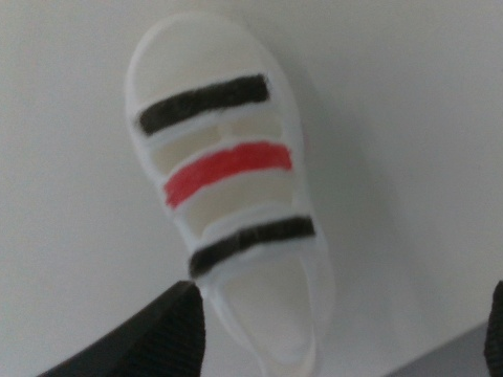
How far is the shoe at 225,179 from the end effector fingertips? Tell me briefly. The straight-line distance between the gripper tips and the shoe at 225,179 is 6.3 cm.
